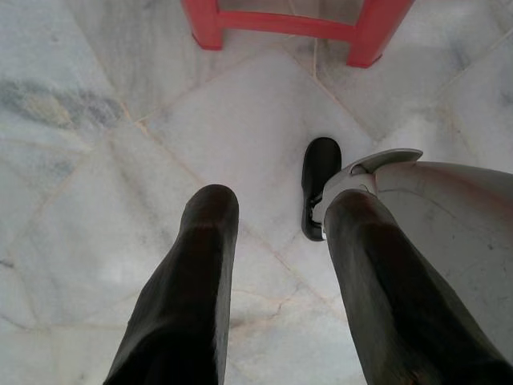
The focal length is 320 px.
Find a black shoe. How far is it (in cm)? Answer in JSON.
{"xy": [323, 156], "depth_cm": 60.6}
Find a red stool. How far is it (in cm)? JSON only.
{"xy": [381, 16], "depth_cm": 41.0}
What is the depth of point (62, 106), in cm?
65.3
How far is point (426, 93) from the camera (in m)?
0.606
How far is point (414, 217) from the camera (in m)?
0.157
